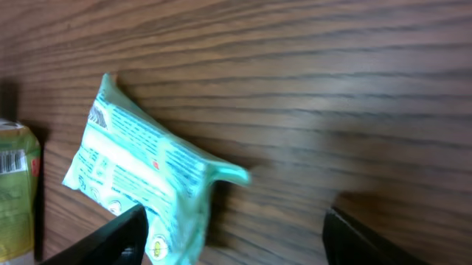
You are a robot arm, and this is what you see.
Query: Where is the barcode at (12, 157) left-right relative to the gripper fingers, and how far?
Result: left: 7.0 inches
Query: After going 4 inches forward, am I still short of the packet at (136, 165)?
Result: no
Query: Looking at this photo, what's the depth of the barcode at (12, 157)?
Result: 7.5 inches
Query: Which way is the packet at (136, 165) from the fingertips, left or right, and how far?
Result: left: 2.1 inches
